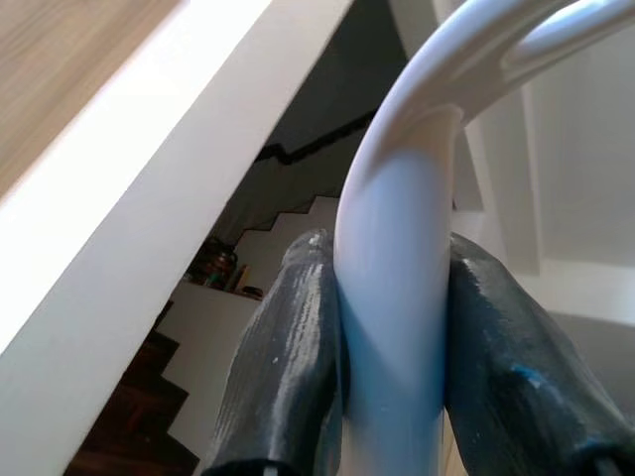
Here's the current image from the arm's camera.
Let me know the depth of the spot at pixel [205, 24]. Give it in cm. No need to be exact.
82

what depth is the spot at pixel [443, 264] at
Give it in cm. No need to be exact.
7

how far is the spot at pixel [435, 347] from the spot at pixel [205, 24] in real life
Give it in cm. No need to be exact.
91

Please determine how far apart the spot at pixel [309, 49] and the spot at pixel [415, 157] are. Give it in cm. No need to be exact.
87

depth from camera for the spot at pixel [435, 347]
Give it in cm. No need to be exact.
7

